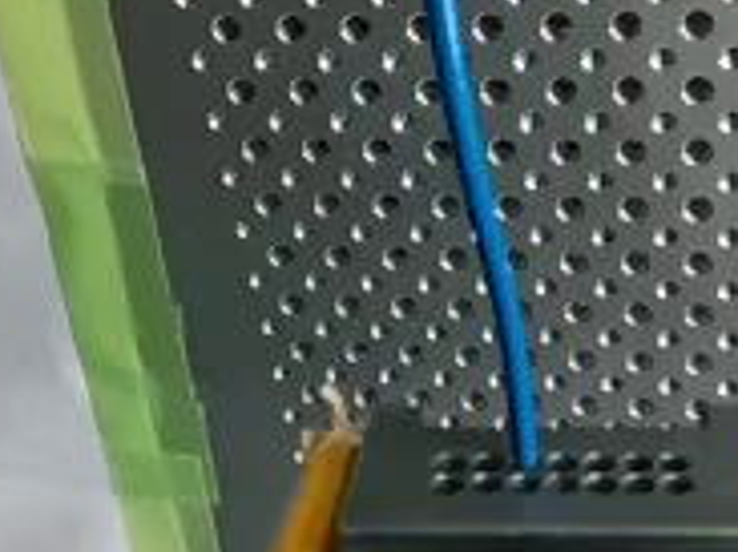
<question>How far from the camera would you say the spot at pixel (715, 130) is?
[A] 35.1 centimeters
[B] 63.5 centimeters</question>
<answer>[A]</answer>
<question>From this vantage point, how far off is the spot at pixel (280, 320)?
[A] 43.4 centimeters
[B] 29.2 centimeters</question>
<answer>[A]</answer>
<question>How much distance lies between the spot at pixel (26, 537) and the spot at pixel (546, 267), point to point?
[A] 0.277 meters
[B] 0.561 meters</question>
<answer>[A]</answer>
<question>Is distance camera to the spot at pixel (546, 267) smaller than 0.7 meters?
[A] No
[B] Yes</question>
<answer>[B]</answer>
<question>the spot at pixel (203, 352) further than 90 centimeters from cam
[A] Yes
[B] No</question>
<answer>[B]</answer>
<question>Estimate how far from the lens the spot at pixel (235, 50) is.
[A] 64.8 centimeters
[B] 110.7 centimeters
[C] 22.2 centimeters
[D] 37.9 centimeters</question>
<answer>[D]</answer>
